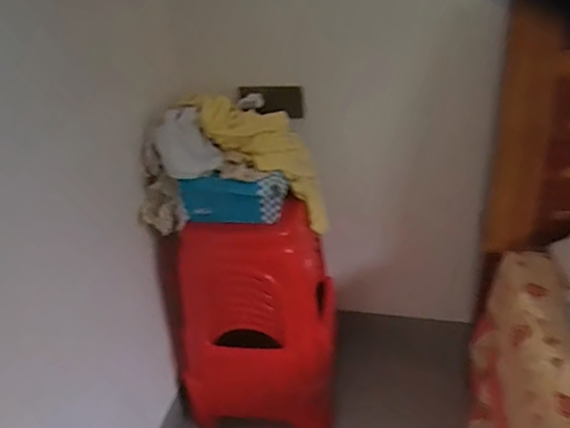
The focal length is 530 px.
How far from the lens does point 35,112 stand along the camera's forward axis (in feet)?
3.29

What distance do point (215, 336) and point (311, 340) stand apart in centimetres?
27.1

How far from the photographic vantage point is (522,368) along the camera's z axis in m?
1.00

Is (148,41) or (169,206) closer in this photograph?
(169,206)

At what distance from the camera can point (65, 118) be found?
1278mm

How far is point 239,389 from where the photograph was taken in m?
1.44

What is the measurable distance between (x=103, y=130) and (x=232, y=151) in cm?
45.9

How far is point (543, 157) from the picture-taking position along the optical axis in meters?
1.15

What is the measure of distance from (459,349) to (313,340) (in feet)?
1.63

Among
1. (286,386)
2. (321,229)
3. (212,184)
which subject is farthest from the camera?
(286,386)

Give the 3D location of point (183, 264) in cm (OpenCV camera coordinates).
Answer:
(-24.1, 12.0, 126.5)

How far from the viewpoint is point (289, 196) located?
1256 millimetres

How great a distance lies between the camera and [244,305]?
1297 mm

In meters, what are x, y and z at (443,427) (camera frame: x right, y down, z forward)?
(0.460, 0.618, 1.541)

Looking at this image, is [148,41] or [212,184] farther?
[148,41]

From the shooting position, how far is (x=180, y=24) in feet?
4.83

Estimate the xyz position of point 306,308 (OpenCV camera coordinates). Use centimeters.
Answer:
(5.5, 24.3, 136.6)

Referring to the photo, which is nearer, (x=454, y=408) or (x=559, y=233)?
(x=559, y=233)

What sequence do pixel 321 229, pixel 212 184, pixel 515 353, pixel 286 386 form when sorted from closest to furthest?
pixel 515 353 < pixel 212 184 < pixel 321 229 < pixel 286 386

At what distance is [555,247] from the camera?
3.876ft

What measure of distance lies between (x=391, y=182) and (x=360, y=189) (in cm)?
10.2

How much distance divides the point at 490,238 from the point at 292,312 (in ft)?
1.68

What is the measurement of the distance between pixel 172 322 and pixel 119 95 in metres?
0.61
